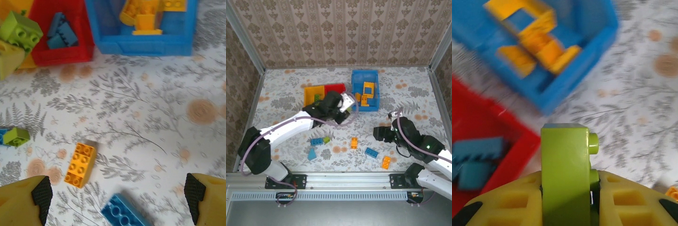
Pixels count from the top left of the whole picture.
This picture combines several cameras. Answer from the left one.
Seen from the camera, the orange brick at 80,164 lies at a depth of 279 mm.
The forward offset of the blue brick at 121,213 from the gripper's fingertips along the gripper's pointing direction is 88 mm.
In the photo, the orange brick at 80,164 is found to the left of the gripper.
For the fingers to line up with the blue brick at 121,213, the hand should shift 7 mm right.
